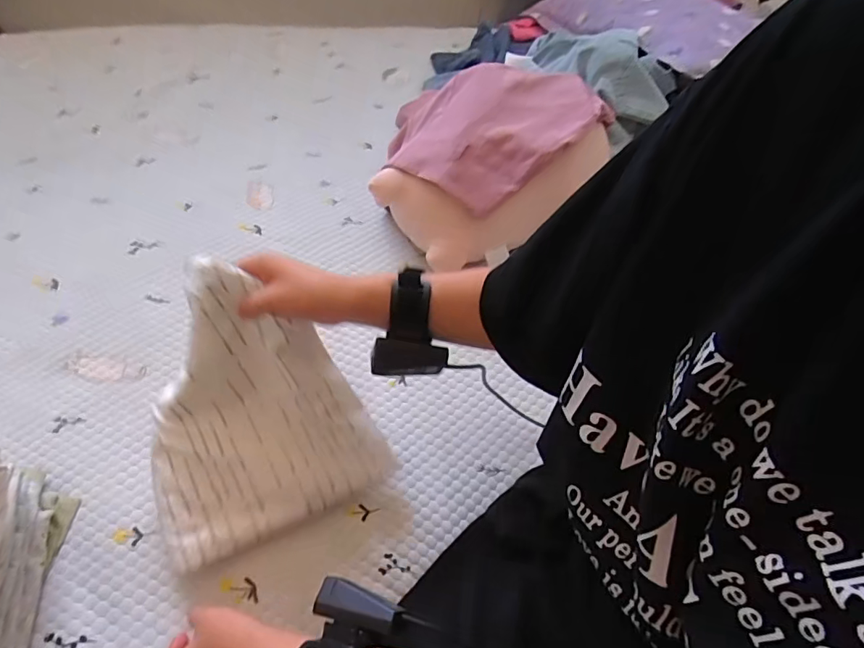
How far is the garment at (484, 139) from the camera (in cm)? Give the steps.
Edges: (384, 167), (612, 116)
Physical span ~ 34.3 cm
Span in the image = sqrt((612 - 384)**2 + (167 - 116)**2) = 234 px
Focal length ~ 490 px
Depth = focal length * physical span / span in the image = 490 * 34.3 / 234 = 71.8 cm
